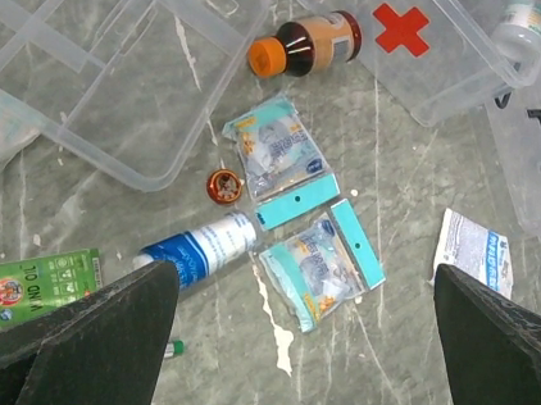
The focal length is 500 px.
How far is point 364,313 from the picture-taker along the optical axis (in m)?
0.42

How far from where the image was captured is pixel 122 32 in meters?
0.38

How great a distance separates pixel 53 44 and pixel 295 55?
6.82 inches

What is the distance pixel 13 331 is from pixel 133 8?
13.34 inches

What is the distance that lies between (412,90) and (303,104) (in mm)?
119

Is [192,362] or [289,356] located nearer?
[192,362]

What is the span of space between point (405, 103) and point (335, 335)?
24.5 centimetres

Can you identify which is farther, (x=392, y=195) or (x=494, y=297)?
(x=392, y=195)

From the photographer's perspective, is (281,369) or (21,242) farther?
(281,369)

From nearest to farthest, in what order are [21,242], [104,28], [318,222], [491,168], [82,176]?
1. [21,242]
2. [82,176]
3. [104,28]
4. [318,222]
5. [491,168]

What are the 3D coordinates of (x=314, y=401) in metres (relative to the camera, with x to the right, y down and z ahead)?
(0.034, 0.154, 0.383)

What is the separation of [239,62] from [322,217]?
140 millimetres

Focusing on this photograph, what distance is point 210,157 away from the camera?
0.39 m

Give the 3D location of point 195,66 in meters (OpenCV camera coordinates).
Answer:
(-0.057, -0.106, 0.399)

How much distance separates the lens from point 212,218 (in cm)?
37.7

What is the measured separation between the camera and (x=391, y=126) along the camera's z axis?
0.49m

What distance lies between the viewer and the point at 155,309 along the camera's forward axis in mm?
132

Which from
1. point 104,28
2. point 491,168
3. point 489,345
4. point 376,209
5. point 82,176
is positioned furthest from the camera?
point 491,168

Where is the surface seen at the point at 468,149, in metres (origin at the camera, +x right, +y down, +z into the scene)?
(0.220, -0.059, 0.540)

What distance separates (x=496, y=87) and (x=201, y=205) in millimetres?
272

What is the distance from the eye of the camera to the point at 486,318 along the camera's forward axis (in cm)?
9.4

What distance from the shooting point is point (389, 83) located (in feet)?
1.61

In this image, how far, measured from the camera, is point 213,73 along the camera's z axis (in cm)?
40.5
